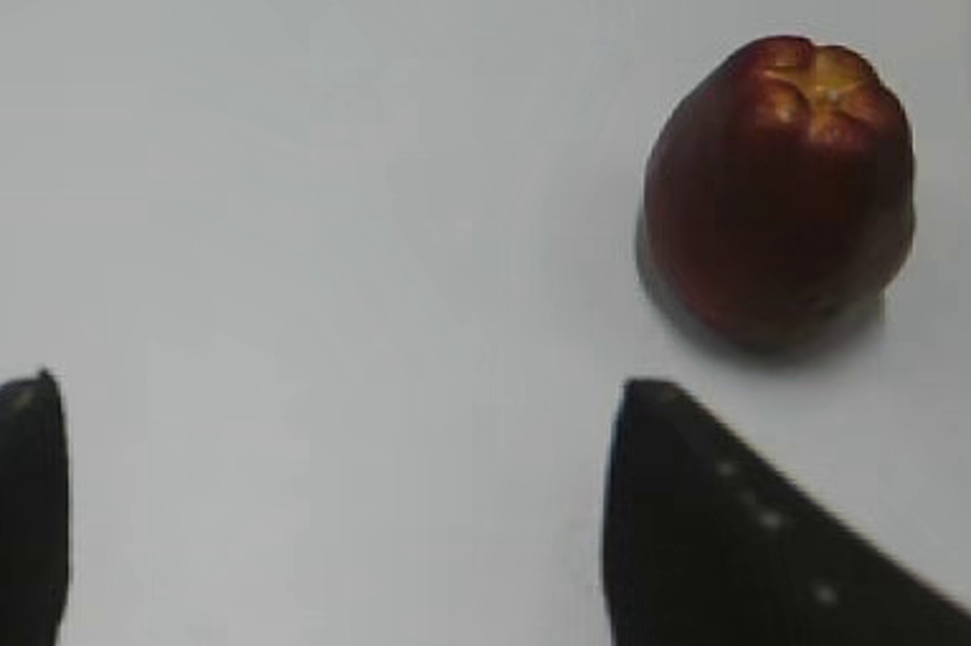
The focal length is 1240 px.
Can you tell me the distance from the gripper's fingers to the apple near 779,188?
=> 0.234 m
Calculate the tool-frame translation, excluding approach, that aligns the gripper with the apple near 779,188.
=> right 0.116 m; down 0.051 m
